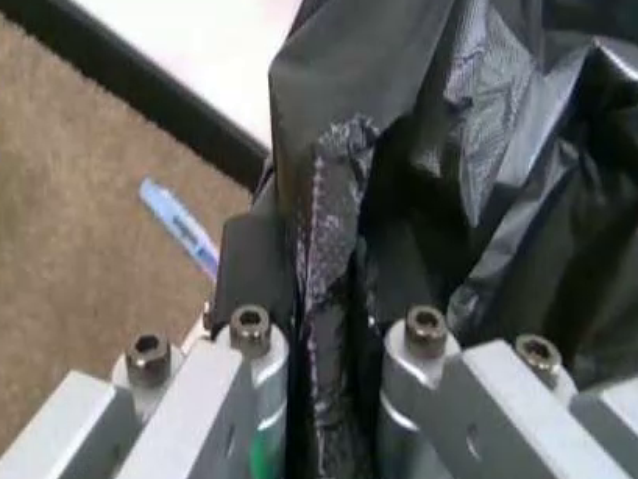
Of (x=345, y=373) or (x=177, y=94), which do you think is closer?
(x=345, y=373)

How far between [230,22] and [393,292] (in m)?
0.38

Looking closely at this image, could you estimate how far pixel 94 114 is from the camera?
0.45 metres

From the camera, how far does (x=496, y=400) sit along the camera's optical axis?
7.1cm

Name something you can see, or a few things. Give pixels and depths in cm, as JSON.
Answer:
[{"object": "blue pen", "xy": [178, 233], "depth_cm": 47.8}, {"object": "garbage bag", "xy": [423, 139], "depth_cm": 11.5}]

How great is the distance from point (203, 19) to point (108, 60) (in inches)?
3.83

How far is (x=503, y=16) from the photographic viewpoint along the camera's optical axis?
5.01 inches

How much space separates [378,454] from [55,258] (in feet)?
1.21

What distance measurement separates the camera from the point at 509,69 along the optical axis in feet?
0.42

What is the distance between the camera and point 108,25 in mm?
432

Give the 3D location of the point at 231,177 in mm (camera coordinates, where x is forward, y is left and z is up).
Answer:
(541, 95, 51)

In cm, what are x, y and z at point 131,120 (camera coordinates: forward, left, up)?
(47.6, 18.4, 8.7)

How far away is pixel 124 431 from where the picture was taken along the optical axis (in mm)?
77

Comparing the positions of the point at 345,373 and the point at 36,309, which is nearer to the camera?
the point at 345,373

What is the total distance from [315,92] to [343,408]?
0.166 ft

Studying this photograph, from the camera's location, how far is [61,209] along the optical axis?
15.91 inches

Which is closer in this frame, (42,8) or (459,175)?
(459,175)

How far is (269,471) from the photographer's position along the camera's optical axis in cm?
9.3
